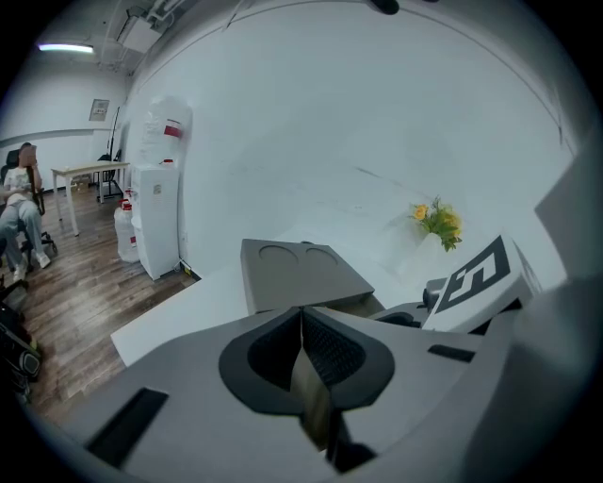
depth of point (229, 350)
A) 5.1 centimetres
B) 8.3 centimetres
A)
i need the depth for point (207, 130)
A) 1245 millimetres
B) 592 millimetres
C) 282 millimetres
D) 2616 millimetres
B)
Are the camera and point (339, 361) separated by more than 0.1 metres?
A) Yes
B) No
B)
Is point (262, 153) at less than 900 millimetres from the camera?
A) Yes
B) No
A)
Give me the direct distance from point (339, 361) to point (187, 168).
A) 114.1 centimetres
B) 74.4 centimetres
A)
